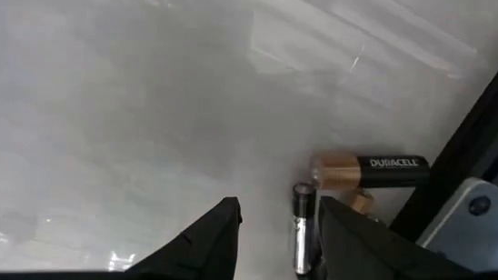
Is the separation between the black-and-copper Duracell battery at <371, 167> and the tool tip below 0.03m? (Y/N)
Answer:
N
